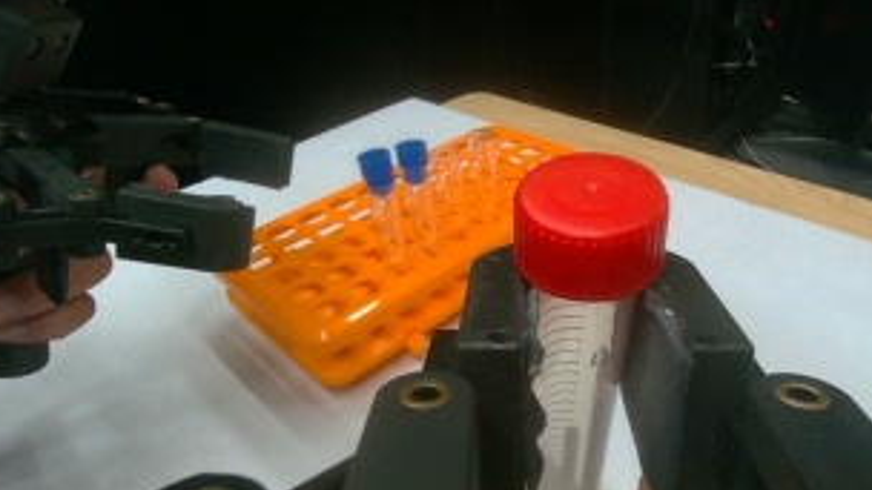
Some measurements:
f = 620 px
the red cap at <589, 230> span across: 0.7 inches
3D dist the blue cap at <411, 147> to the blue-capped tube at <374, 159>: 0.9 inches
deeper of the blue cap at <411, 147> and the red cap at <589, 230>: The blue cap
